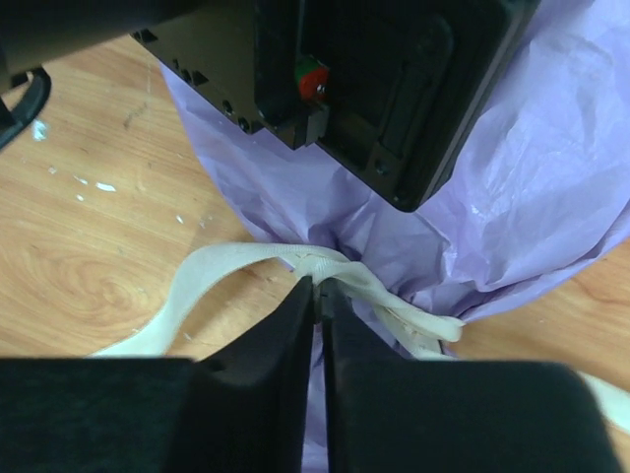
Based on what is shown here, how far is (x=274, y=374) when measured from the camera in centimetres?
7.1

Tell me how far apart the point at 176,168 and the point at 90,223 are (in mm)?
48

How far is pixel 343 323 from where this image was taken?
0.100 m

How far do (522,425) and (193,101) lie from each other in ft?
0.524

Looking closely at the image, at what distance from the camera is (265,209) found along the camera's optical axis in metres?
0.177

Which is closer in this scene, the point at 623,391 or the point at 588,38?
the point at 588,38

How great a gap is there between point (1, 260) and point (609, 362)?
11.29 inches

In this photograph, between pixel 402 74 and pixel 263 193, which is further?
pixel 263 193

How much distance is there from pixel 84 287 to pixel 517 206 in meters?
0.191

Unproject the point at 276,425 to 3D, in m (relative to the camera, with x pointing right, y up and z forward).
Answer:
(-0.006, -0.032, 0.072)

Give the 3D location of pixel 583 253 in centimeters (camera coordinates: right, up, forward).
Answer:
(9.6, -0.6, 14.5)

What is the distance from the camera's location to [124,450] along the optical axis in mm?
30

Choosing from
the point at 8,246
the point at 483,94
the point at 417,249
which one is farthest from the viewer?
the point at 8,246

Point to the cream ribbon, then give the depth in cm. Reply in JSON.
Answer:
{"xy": [220, 271], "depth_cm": 18.9}

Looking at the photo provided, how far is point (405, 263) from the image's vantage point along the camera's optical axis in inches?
6.54

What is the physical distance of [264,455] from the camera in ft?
0.208

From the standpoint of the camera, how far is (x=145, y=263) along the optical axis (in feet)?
0.657

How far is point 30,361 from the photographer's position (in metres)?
0.035
